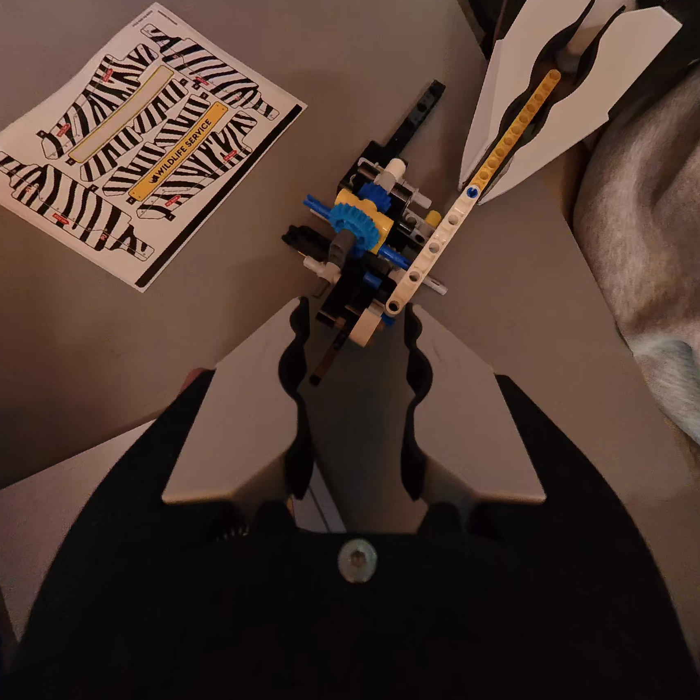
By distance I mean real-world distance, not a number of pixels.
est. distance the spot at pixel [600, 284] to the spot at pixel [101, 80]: 12.4 inches
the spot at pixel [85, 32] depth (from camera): 7.2 inches
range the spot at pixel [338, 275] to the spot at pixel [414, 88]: 6.4 inches
